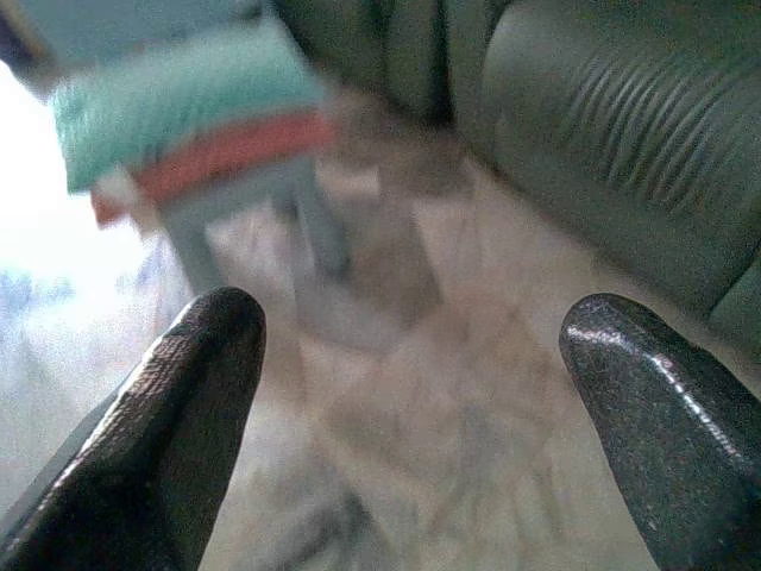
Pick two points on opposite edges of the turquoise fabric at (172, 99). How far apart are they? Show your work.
Actual size ≈ 42.3 cm
Endpoints: (59, 141), (300, 53)
Apparent size = sqrt((300 - 59)^2 + (141 - 53)^2) = 257 px
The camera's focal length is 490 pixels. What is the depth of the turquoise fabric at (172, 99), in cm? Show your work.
Depth = focal length * actual size / apparent size = 490 * 42.3 / 257 = 80.6 cm
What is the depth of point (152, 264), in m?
1.20
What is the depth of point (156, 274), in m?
1.18
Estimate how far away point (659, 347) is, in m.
0.08
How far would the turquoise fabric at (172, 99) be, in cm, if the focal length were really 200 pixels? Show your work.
Depth = focal length * actual size / apparent size = 200 * 42.3 / 257 = 32.9 cm
